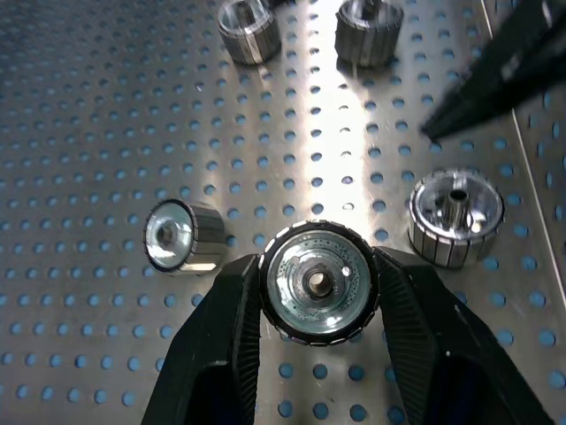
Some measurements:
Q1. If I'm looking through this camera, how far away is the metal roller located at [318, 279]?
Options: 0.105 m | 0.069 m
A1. 0.105 m

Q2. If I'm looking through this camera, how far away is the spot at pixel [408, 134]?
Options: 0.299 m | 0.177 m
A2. 0.177 m

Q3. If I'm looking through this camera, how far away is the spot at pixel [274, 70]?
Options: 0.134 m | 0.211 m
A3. 0.211 m

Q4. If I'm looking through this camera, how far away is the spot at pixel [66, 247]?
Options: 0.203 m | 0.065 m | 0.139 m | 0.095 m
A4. 0.203 m

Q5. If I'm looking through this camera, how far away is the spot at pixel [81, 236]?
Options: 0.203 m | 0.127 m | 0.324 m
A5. 0.203 m

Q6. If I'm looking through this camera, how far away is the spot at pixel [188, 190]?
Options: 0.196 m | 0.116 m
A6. 0.196 m

